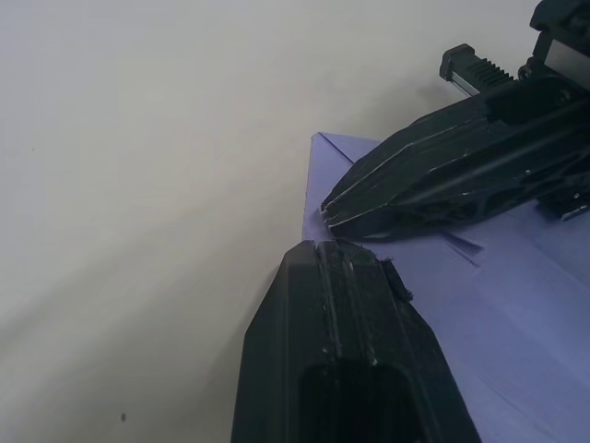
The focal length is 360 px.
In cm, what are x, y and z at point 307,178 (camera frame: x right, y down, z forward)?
(0.4, -1.3, 11.3)

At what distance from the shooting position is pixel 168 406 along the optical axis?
0.076 m

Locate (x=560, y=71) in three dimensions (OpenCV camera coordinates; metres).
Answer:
(0.073, -0.041, 0.099)

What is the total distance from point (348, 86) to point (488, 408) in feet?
0.391

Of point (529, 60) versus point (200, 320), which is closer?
point (200, 320)

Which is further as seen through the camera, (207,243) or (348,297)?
(207,243)

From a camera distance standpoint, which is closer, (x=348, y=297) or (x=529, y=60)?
(x=348, y=297)

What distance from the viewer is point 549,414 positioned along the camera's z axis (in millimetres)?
81

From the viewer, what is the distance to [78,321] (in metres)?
0.082

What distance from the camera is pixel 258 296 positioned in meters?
0.091

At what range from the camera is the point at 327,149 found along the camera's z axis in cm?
12.1

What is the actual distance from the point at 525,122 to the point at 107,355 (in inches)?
4.43

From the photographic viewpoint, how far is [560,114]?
90 mm

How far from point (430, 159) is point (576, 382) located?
0.065 meters

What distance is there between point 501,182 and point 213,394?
0.272ft

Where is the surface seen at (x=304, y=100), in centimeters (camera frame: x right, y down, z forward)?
(0.3, -4.6, 13.8)

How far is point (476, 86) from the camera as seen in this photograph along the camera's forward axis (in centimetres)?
12.5

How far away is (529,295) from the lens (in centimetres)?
9.9

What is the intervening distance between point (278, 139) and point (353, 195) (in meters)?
0.041

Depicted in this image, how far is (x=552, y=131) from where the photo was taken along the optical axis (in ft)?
0.290
